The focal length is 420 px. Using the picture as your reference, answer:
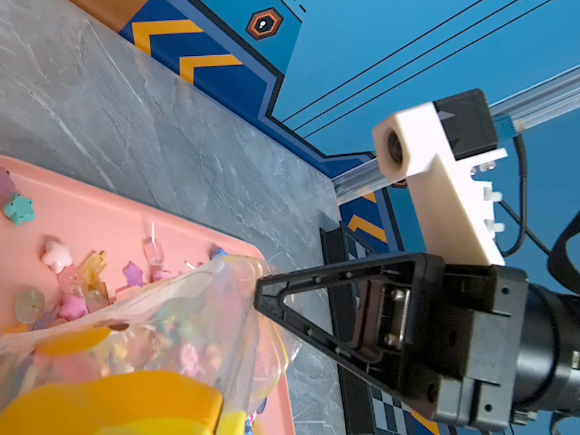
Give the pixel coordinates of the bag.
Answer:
(172, 343)

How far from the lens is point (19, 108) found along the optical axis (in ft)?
1.03

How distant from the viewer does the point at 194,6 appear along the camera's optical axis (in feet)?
1.64

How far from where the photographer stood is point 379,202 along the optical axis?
3.089ft

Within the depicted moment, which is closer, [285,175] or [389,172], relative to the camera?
[389,172]

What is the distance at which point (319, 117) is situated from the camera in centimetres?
75.9

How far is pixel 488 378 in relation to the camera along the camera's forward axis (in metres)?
0.20

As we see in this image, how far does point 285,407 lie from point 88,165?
0.33 m

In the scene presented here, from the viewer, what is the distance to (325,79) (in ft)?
2.22

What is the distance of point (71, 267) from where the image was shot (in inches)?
12.02

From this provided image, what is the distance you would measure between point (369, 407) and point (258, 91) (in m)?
0.45

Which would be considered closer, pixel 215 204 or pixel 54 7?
pixel 54 7

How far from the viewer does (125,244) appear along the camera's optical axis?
36.3cm

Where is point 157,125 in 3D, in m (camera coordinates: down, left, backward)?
(-0.101, 0.156, -0.474)

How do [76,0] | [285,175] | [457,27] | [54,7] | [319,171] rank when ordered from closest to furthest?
[54,7] < [76,0] < [457,27] < [285,175] < [319,171]

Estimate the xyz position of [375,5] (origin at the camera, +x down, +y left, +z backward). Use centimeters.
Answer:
(-24.4, -9.4, -58.0)

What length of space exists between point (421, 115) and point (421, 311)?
0.09 meters

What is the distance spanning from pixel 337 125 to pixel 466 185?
571mm
